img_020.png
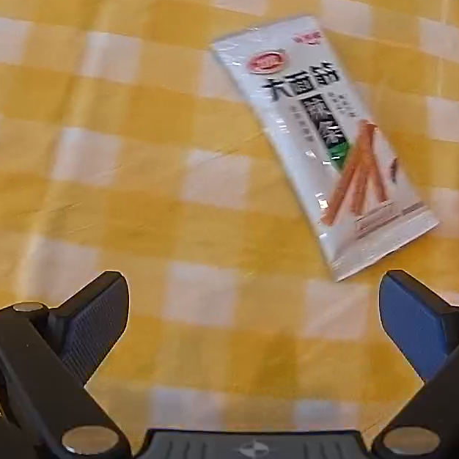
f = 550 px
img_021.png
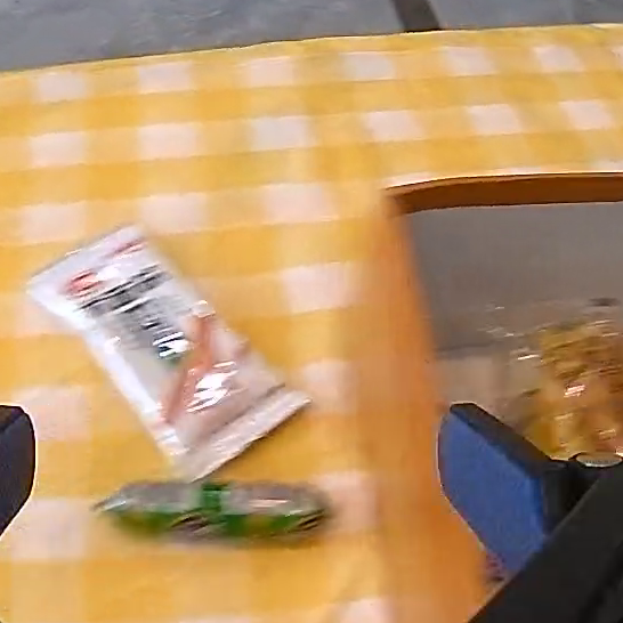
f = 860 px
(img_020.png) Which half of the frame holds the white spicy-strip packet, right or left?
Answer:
right
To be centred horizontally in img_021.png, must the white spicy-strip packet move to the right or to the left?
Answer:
right
